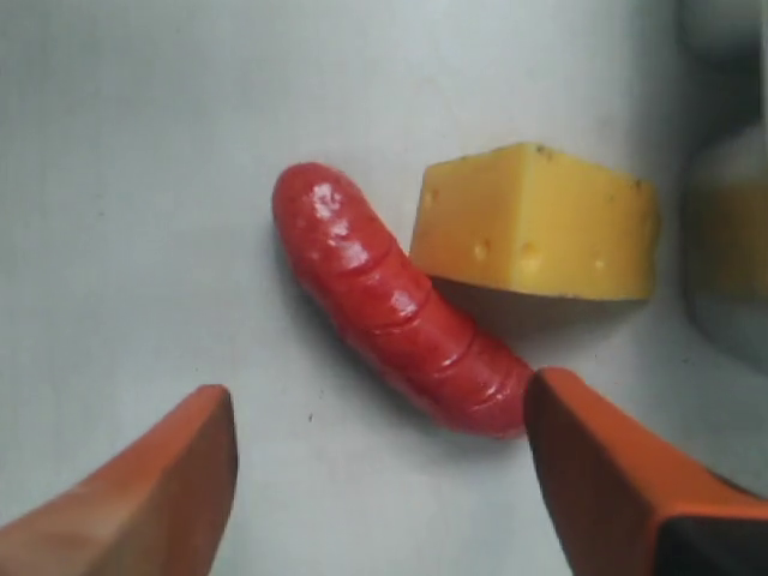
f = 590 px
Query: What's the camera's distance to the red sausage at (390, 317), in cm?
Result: 14.9 centimetres.
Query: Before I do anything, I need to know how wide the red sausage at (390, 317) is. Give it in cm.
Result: 2.7 centimetres.
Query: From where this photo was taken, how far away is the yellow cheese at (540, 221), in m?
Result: 0.139 metres.
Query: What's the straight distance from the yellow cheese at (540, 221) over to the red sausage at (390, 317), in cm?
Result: 4.3 centimetres.
